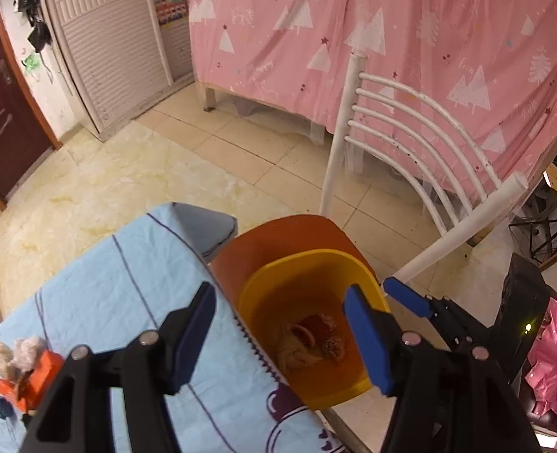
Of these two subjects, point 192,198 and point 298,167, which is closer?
point 192,198

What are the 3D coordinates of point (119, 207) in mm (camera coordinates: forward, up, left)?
(1240, 111, 905)

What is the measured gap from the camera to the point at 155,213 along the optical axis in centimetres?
29.1

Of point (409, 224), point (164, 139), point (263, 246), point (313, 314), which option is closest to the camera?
point (313, 314)

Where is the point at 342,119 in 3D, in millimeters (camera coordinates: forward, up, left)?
(465, 214, -126)

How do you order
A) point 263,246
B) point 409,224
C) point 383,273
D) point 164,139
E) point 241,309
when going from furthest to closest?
point 164,139 > point 409,224 > point 383,273 > point 263,246 > point 241,309

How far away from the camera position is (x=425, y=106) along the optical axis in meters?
0.832

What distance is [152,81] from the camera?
5.410 feet

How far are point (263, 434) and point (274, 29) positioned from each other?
4.584 feet

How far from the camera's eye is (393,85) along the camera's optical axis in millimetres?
349

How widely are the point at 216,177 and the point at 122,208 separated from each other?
57.4 cm

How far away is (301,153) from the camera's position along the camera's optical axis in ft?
4.667

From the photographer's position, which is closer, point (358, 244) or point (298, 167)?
point (358, 244)

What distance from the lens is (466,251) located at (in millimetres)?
1068

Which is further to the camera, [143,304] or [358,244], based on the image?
[358,244]

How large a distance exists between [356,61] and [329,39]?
75.9 cm

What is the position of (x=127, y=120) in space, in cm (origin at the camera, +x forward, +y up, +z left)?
(165.2, 85.7, 121.3)

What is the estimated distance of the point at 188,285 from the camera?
24.5cm

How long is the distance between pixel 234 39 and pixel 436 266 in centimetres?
156.8

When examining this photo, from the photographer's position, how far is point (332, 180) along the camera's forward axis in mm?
593

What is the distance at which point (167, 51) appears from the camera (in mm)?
1589

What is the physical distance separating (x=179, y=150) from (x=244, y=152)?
42.7 centimetres

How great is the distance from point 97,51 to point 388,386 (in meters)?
2.052
